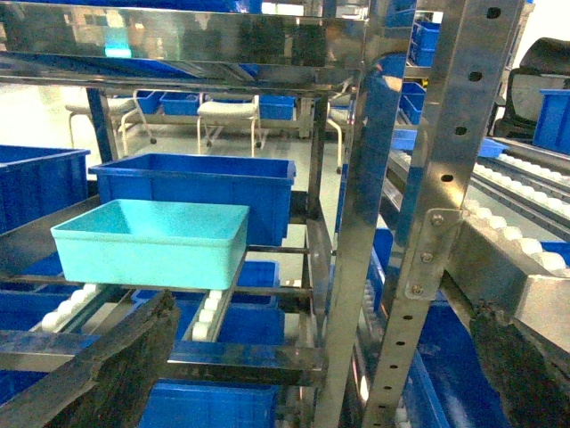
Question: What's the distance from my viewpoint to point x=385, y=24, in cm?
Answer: 29.3 cm

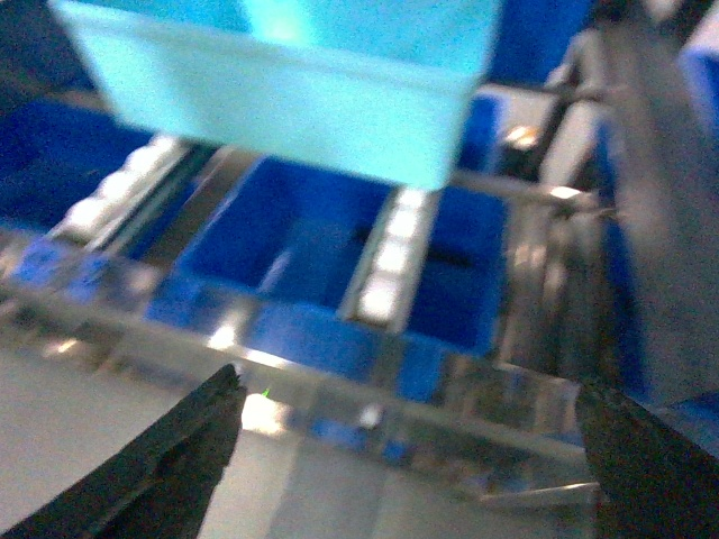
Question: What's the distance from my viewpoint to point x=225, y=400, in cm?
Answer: 8.8 cm

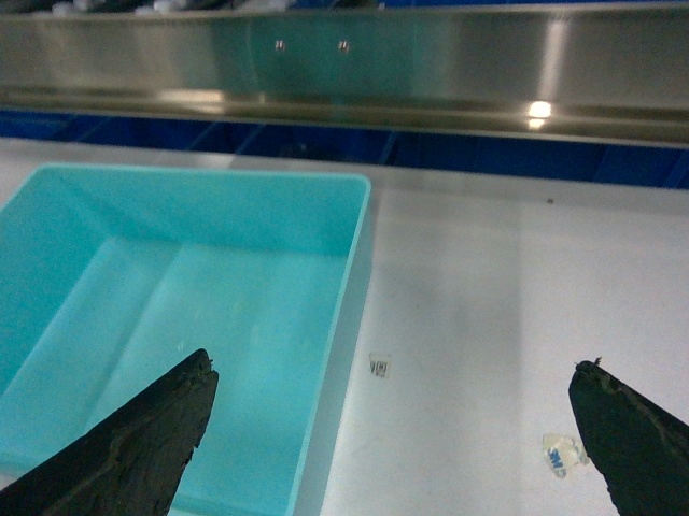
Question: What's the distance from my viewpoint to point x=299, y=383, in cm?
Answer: 34.2 cm

